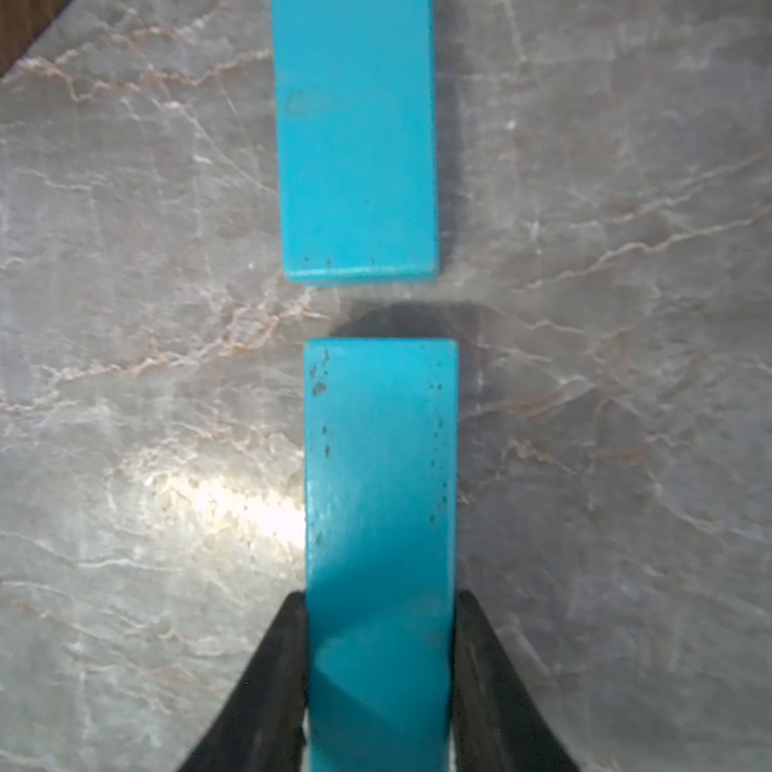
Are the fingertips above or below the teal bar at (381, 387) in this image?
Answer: below
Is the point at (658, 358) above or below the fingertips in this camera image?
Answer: above
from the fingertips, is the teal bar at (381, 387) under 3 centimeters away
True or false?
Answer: false
